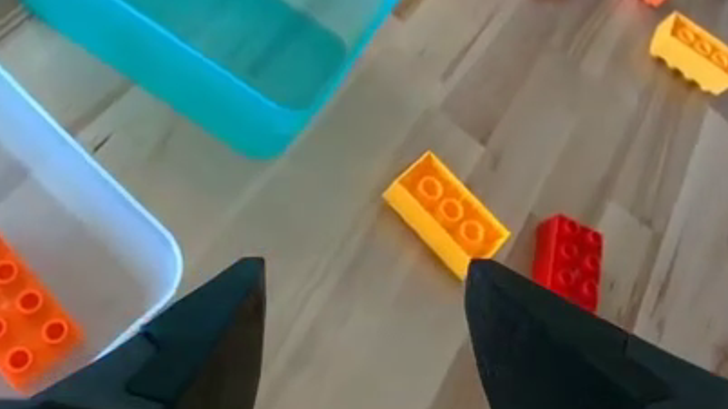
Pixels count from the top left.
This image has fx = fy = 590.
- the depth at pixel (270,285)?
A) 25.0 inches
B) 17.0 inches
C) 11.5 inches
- C) 11.5 inches
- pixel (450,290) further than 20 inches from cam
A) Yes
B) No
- B) No
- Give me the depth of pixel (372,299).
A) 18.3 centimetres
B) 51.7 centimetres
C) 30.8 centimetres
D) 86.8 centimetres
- C) 30.8 centimetres
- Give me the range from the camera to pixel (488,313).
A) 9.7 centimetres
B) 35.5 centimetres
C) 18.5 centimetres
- A) 9.7 centimetres
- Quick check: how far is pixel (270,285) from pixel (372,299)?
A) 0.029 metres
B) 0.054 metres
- B) 0.054 metres
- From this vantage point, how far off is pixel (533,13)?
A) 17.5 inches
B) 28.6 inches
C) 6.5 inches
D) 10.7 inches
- A) 17.5 inches
